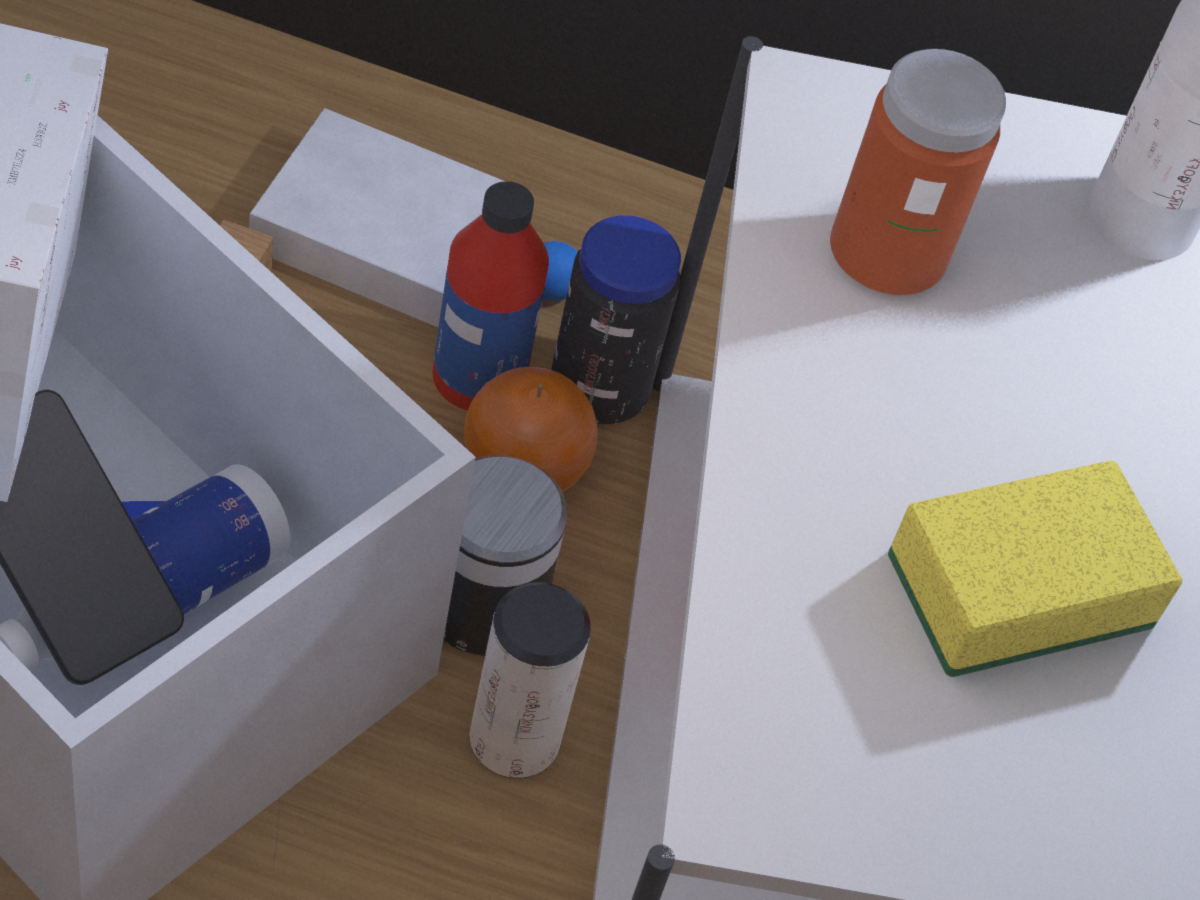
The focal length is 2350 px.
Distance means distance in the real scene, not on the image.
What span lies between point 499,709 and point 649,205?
0.471 metres

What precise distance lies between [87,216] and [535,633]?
1.216 feet

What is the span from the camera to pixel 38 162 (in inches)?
46.66

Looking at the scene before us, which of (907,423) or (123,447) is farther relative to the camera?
(123,447)

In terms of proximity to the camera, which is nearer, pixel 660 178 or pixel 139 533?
pixel 139 533

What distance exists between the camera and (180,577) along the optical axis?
1296 mm

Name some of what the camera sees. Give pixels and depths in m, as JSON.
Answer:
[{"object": "jar", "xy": [918, 171], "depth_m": 1.124}, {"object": "phone", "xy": [79, 553], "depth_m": 1.257}]

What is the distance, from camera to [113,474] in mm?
1435

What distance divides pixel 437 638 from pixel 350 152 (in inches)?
15.35

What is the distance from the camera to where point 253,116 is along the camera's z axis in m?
1.631

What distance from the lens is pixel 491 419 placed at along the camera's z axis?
1423mm

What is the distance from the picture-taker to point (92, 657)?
1250 mm

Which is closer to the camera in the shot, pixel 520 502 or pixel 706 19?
pixel 520 502

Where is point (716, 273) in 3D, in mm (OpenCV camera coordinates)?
(80, -121, 1608)

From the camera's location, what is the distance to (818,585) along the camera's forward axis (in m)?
1.088

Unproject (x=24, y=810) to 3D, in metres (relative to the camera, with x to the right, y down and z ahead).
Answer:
(-0.293, 0.184, 1.195)

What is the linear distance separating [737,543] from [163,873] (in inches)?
15.52

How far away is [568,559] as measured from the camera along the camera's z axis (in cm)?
145.1
